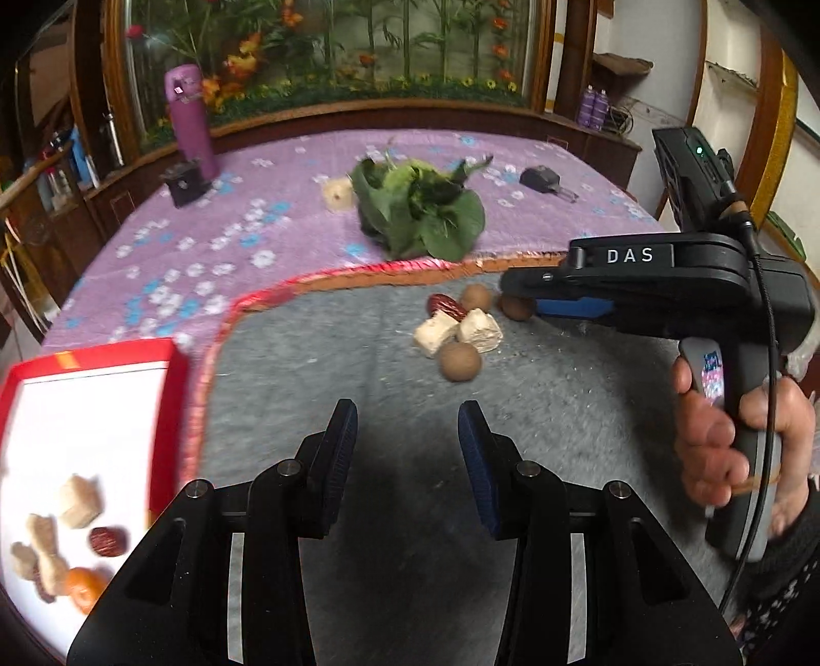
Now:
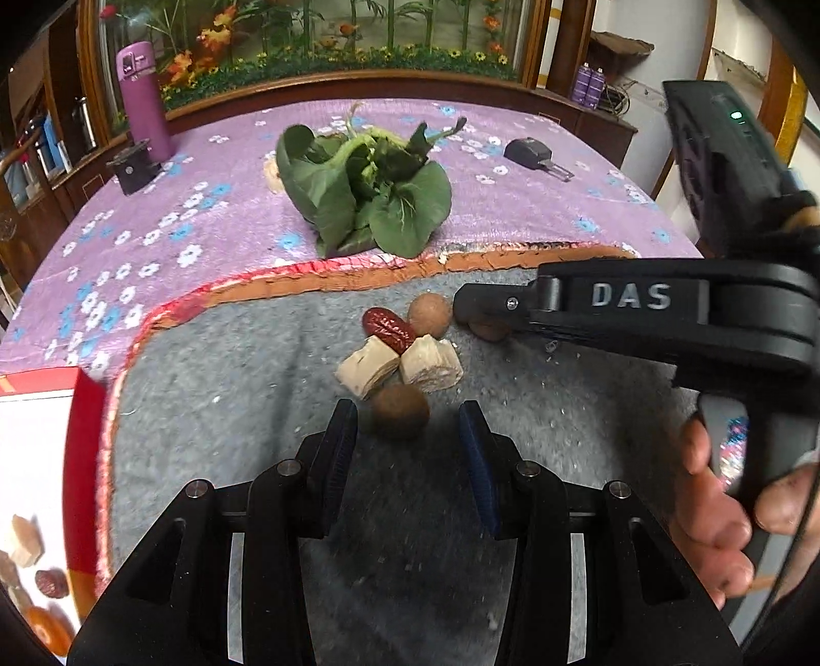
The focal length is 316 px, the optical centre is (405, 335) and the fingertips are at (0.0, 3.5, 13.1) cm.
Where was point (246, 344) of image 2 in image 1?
[335, 320]
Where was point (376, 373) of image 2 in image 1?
[444, 333]
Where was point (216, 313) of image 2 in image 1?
[307, 298]
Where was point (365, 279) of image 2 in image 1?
[423, 277]
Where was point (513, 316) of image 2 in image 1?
[547, 287]
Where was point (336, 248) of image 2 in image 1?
[399, 254]
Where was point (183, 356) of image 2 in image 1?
[281, 329]
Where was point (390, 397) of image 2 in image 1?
[453, 351]
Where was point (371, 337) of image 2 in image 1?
[437, 311]
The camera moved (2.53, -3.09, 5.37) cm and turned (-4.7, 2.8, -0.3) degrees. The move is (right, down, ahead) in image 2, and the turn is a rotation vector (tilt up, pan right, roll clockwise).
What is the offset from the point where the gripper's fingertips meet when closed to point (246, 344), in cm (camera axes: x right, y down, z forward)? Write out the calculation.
Same point in image 1: (335, 320)
Lens distortion: too large to triangulate
Depth by eye: about 14.5 cm
Right of the camera: about -8.0 cm
Down from the camera: about 0.4 cm
Offset = (right, down, depth) - fingertips = (-8.0, 0.4, 14.5) - (0.0, 3.5, 13.1) = (-8.0, -3.1, 1.4) cm
Is that point where the fingertips would close? no
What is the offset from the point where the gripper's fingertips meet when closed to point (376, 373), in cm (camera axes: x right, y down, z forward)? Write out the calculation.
Same point in image 1: (444, 333)
Lens distortion: small
With the camera's turn undone = (444, 333) rotated by (4.7, -2.8, 0.3) degrees = (429, 307)
Parallax in y = 307 - 373 = -66 px
Pixels from centre = 307 - 335 = -28 px
Depth = (focal length * move down - pixels from centre * move ahead) / parallax = (316 * (-3.09) - (-28) * 5.37) / (-66) = (-976.44 - (-150.36)) / (-66) = -826.08 / (-66) = 12.5 cm
Right of the camera = (x - centre x) * depth / focal length = (376 - 405) * 12.5 / 316 = -1.1 cm
Down from the camera = (y - centre y) * depth / focal length = (373 - 335) * 12.5 / 316 = 1.5 cm
Offset = (right, down, depth) - fingertips = (-1.1, 1.5, 12.5) - (0.0, 3.5, 13.1) = (-1.1, -2.0, -0.6) cm
Is that point where the fingertips would close? no
